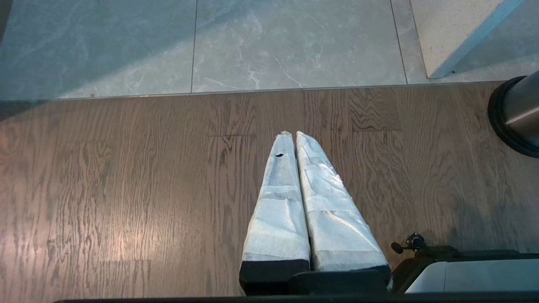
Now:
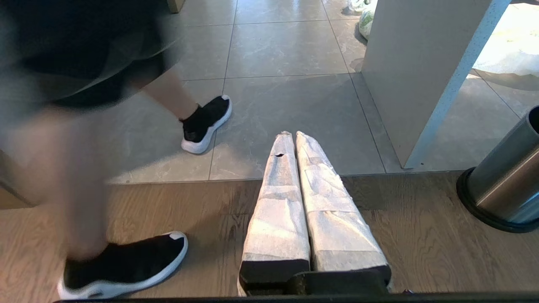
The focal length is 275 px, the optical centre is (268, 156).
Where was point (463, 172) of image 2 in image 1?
[502, 84]
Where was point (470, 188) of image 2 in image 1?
[506, 105]
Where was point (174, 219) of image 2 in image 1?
[155, 142]
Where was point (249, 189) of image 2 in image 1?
[241, 104]
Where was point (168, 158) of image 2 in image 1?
[137, 63]
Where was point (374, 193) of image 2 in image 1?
[389, 110]
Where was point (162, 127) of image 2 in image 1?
[124, 17]
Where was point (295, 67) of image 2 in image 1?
out of view
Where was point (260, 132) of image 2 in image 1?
[252, 25]
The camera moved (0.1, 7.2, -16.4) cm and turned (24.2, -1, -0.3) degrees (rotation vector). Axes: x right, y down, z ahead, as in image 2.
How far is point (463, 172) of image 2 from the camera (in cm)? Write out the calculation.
Same point in image 1: (502, 84)
Lens distortion: small
Without the rotation = (502, 84) rotated by (-24.2, 1, 0.3) degrees = (506, 203)
Disparity in x = 506 − 463 = 43 px
Pixels from centre = 506 − 268 = 238 px
Depth = (focal length × move right − pixels from centre × move ahead) / disparity = (275 × 0.1 − 238 × (-16.4)) / 43 = (27.5 − (-3903.2)) / 43 = 3930.7 / 43 = 91.4 cm
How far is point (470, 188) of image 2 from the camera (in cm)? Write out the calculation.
Same point in image 1: (506, 105)
Lens distortion: small
Without the rotation = (506, 105) rotated by (-24.2, 1, 0.3) degrees = (518, 224)
Disparity in x = 518 − 470 = 48 px
Pixels from centre = 518 − 268 = 250 px
Depth = (focal length × move right − pixels from centre × move ahead) / disparity = (275 × 0.1 − 250 × (-16.4)) / 48 = (27.5 − (-4100)) / 48 = 4127.5 / 48 = 86.0 cm
